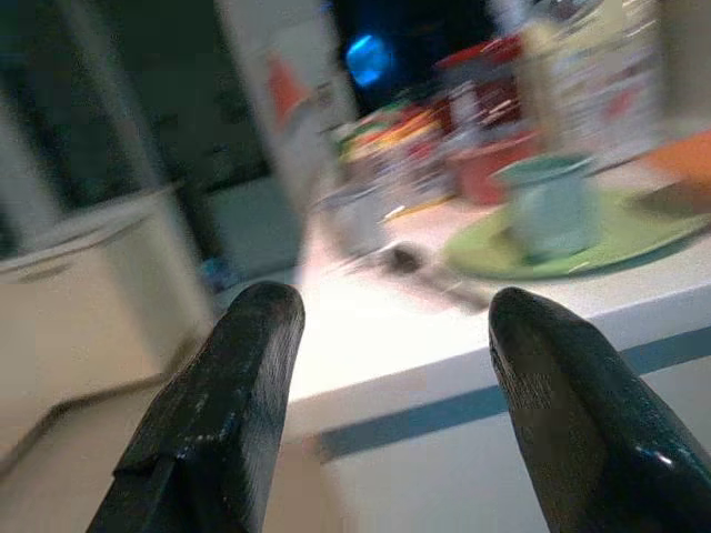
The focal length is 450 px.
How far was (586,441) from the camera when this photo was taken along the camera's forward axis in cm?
6.3

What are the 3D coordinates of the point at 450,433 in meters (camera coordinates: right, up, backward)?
(0.068, -0.127, -0.342)

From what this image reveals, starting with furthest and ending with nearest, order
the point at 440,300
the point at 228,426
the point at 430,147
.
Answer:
the point at 430,147 > the point at 440,300 > the point at 228,426

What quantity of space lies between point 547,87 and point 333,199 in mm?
327

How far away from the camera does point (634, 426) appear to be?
5.9cm

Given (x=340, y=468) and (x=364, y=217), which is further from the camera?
(x=364, y=217)

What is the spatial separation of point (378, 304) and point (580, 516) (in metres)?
0.37

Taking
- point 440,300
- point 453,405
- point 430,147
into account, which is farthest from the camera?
point 430,147

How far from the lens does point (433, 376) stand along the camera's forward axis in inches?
12.57

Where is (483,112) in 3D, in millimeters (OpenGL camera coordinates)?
(185, 230, -678)

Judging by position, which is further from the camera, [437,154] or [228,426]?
[437,154]

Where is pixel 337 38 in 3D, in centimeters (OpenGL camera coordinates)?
(-4.3, 42.2, -83.4)

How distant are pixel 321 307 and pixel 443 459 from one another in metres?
0.19

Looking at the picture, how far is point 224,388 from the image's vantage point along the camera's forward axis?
0.06 meters

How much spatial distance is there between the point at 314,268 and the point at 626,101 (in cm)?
46.8

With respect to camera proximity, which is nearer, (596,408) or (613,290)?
(596,408)

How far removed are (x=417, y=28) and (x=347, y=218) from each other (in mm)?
478

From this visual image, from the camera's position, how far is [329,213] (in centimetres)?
57.0

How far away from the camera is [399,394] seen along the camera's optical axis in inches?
12.70

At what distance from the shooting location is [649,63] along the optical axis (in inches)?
23.17

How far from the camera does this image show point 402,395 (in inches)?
12.71

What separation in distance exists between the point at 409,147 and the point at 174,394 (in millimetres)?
662

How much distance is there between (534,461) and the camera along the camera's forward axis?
0.270ft
